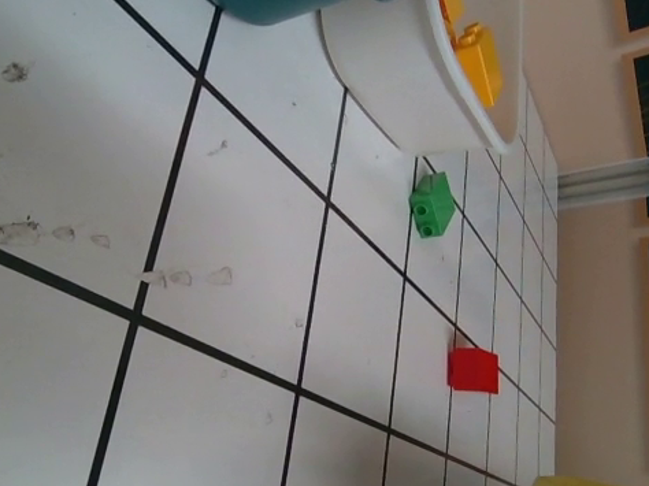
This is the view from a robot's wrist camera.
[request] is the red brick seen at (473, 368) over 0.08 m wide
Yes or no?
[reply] No
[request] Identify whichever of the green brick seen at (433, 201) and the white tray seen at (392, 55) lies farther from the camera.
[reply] The green brick
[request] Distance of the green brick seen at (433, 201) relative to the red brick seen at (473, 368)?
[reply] 0.128 m
